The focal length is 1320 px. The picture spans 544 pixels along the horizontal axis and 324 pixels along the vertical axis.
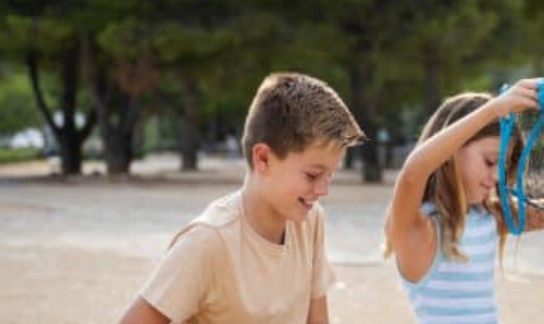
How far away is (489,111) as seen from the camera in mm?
3290

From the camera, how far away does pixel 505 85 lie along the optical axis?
360 centimetres

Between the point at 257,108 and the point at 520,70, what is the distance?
6441 cm

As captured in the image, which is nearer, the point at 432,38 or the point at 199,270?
the point at 199,270

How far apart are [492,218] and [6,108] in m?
79.0

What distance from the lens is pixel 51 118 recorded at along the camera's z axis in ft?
113

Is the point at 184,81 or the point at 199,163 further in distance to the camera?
the point at 199,163

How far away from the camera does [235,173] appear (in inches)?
1482

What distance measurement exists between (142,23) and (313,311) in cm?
2637

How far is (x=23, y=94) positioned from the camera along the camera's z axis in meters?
79.6

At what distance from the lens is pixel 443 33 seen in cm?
2940

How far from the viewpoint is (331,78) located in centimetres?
3651

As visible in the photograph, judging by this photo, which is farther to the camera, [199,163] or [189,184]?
[199,163]

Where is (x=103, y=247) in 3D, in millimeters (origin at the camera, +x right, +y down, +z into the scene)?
(-1595, 817, 12792)

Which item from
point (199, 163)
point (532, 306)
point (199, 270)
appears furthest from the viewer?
point (199, 163)

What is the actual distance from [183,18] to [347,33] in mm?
3773

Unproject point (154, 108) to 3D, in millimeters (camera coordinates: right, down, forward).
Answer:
(-3889, -1788, 44802)

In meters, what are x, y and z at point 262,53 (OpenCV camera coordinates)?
(-0.22, -2.59, 31.57)

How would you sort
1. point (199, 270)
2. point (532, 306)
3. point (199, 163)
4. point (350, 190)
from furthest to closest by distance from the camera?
point (199, 163), point (350, 190), point (532, 306), point (199, 270)

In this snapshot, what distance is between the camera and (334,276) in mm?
3751

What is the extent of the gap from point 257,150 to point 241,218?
180 millimetres

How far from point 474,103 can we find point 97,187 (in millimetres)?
24294

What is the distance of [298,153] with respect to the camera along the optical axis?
323cm
